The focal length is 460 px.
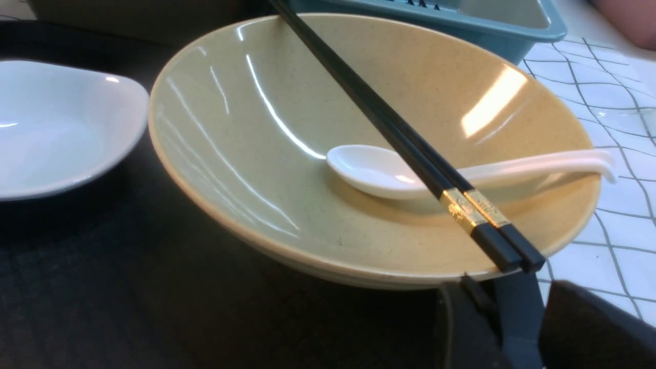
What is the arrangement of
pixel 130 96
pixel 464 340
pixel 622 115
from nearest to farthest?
pixel 464 340
pixel 130 96
pixel 622 115

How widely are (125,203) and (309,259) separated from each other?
0.179 meters

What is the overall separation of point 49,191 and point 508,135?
24.9cm

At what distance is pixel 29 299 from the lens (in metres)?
0.230

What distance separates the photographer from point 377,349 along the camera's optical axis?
0.230 meters

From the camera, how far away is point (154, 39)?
381mm

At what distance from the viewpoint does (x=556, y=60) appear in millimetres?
502

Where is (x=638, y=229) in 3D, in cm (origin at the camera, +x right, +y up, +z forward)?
(21.4, -2.7, 32.1)

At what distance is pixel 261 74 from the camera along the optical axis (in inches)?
11.11

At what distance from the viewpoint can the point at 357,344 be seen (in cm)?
23.1

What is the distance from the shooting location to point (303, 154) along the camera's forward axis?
293mm

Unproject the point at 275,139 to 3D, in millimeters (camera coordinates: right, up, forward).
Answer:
(-32, 32, 283)

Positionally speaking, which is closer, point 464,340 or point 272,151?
point 464,340

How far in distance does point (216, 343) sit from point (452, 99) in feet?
0.657

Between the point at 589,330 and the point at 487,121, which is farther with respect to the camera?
the point at 487,121

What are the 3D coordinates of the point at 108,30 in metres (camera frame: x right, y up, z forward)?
(-0.178, 0.131, 0.380)

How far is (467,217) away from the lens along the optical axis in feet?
0.444

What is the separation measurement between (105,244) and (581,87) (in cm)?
44.6

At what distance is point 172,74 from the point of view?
22.3 centimetres

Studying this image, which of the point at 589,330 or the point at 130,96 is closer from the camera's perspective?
the point at 589,330

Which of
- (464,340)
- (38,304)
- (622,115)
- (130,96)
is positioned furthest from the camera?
(622,115)

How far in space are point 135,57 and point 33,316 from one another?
0.227 meters

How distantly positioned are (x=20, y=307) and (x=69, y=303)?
0.89 inches
